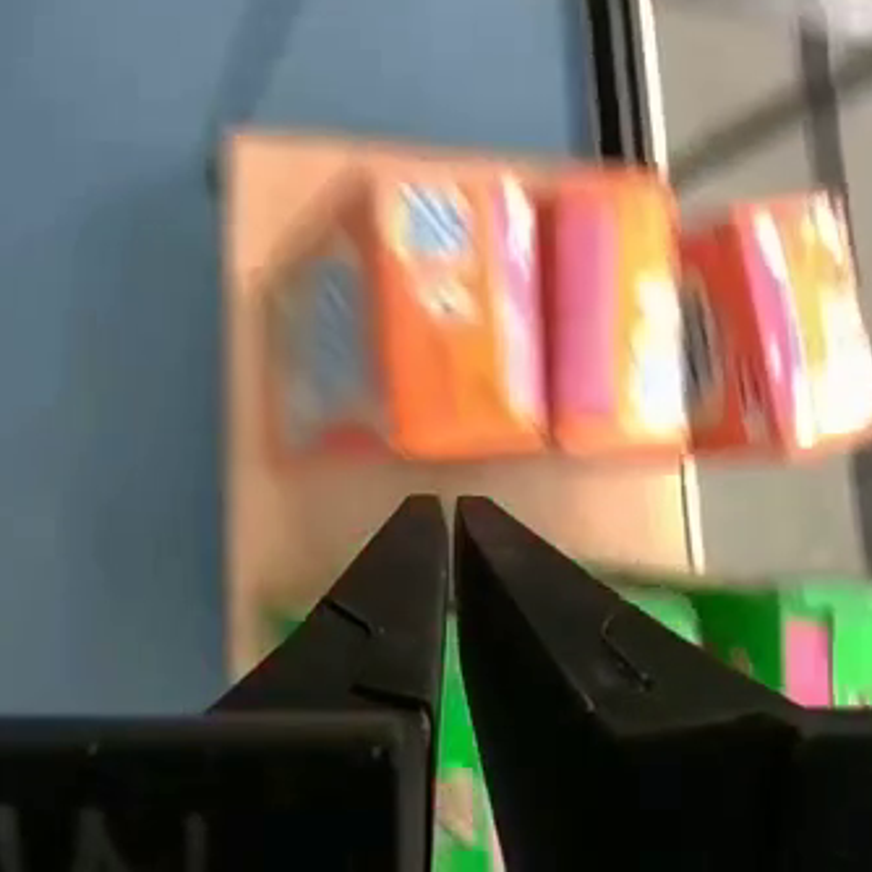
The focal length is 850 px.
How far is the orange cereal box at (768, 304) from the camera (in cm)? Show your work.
Real size ≈ 7.0 cm
Opposite edges: (753, 205), (791, 455)
Size in the image = √((791 − 753)² + (455 − 205)²) = 253 px
Depth = focal length × real size ÷ size in the image = 850 × 7.0 ÷ 253 = 23.5 cm
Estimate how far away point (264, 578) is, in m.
0.299
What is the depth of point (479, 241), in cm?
20.4
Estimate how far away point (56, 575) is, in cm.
31.7
